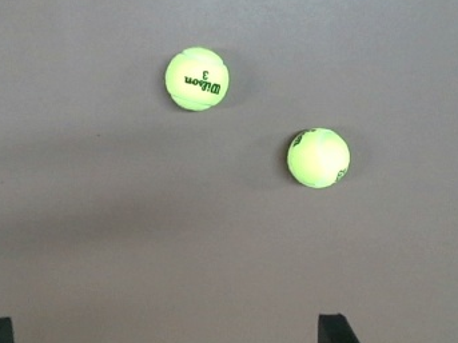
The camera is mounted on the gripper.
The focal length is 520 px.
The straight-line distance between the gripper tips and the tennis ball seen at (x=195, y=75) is 39.7 centimeters.
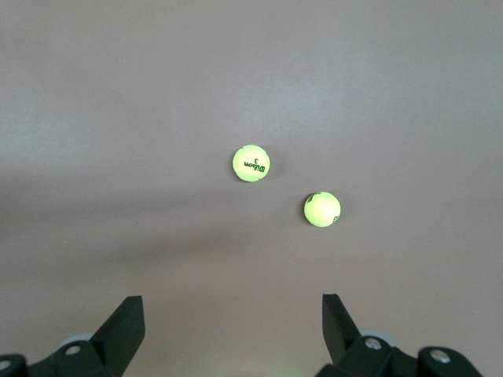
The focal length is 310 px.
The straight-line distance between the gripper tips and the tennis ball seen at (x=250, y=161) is 39.8 centimeters.
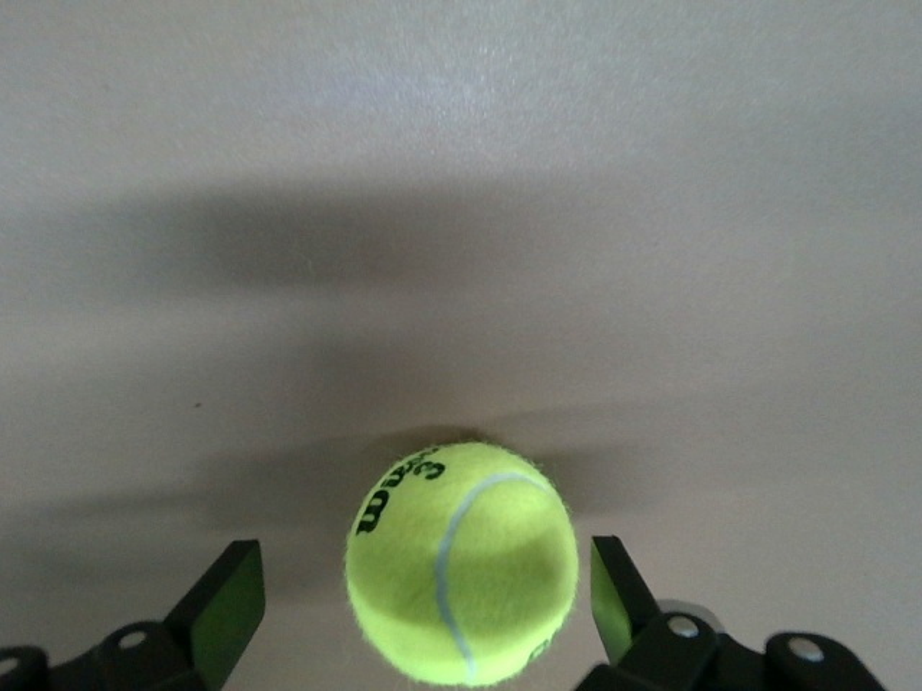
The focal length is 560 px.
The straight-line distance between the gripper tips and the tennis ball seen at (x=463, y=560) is 2.2 centimeters.
